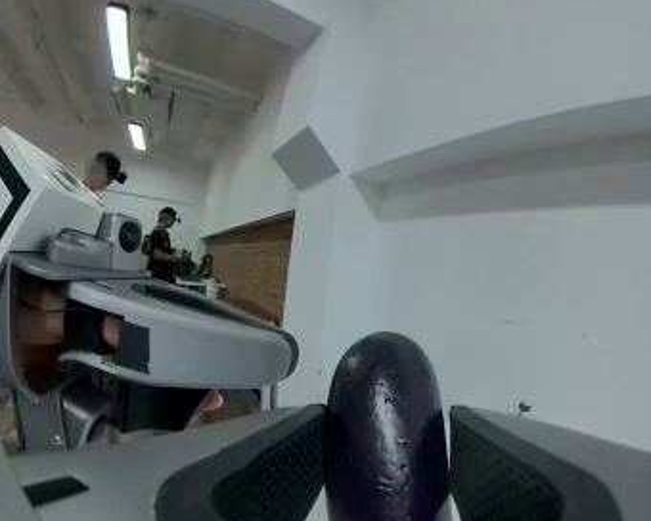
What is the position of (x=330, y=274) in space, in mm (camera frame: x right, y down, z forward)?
(17, 54, 1083)

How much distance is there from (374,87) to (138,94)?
158.28 inches

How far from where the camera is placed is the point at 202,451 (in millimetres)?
69

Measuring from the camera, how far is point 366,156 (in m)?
1.00

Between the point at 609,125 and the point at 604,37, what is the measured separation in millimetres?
191

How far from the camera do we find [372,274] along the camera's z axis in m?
1.15

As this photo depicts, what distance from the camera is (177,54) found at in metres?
2.92

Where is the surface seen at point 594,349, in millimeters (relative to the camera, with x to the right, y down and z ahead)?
(556, 194, 428)

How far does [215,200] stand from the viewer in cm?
500.0

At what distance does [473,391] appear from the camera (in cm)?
68.2

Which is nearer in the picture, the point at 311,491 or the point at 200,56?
the point at 311,491

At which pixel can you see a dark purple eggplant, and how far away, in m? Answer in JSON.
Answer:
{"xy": [389, 498], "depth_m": 0.081}

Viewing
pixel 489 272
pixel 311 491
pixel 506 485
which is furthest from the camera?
pixel 489 272

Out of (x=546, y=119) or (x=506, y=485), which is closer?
(x=506, y=485)

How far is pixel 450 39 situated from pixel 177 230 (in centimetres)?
668.5

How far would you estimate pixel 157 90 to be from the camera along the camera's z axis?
3.38 metres

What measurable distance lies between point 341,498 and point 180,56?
13.738ft

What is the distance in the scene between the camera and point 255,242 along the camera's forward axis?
116.58 inches
